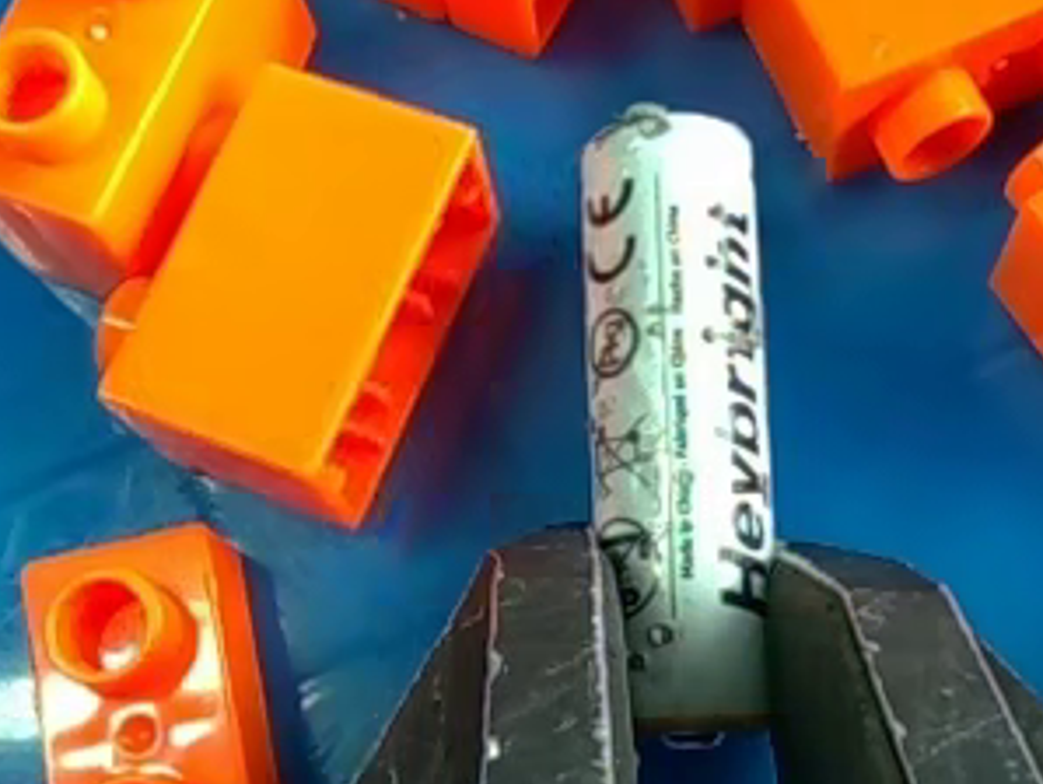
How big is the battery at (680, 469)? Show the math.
True size ~ 4.7 cm
Endpoints: (660, 108), (695, 734)
Apparent size = sqrt((695 - 660)**2 + (734 - 108)**2) = 627 px
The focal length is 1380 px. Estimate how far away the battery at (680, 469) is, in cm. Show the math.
Distance = focal length * true size / apparent size = 1380 * 4.7 / 627 = 10.3 cm
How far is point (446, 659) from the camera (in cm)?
8.4
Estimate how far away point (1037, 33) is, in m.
0.106
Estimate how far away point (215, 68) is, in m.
0.109
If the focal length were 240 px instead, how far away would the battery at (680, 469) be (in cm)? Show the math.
Distance = focal length * true size / apparent size = 240 * 4.7 / 627 = 1.8 cm
